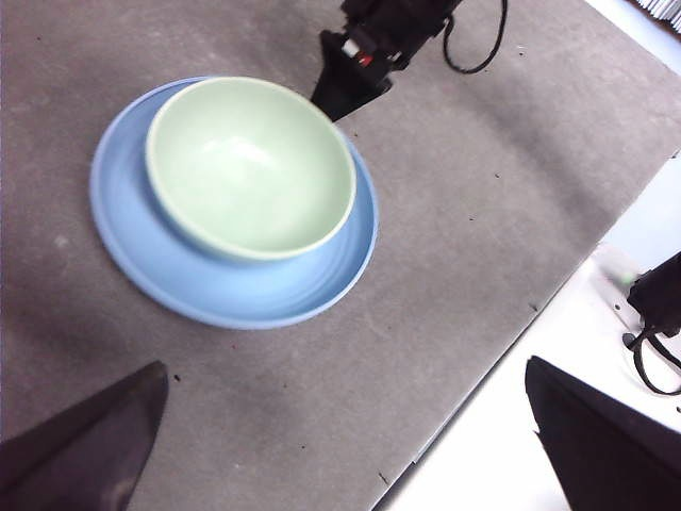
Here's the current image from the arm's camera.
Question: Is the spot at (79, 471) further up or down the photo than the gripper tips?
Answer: Down

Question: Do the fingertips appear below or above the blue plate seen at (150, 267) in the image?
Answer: Below

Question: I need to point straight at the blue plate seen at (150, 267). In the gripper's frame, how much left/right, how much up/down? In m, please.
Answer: 0.13 m to the left; 0.05 m down

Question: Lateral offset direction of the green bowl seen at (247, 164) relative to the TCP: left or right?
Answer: Left

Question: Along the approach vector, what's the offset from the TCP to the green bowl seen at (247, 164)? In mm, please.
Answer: Approx. 284 mm

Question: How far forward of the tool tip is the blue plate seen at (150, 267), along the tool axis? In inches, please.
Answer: Approx. 8 in

